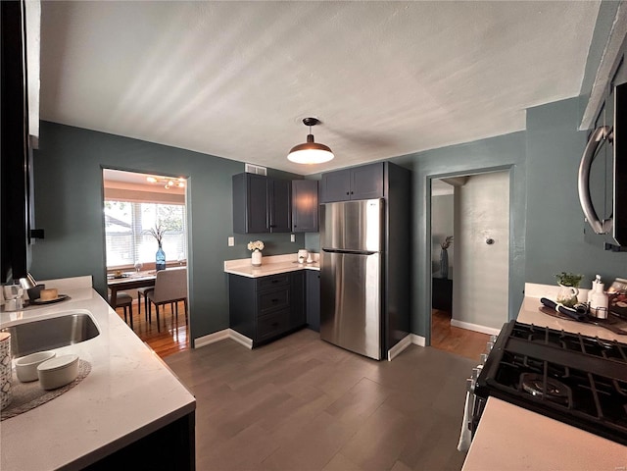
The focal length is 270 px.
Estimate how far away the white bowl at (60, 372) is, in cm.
85.4
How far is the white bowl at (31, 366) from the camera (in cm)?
88.7
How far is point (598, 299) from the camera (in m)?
1.488
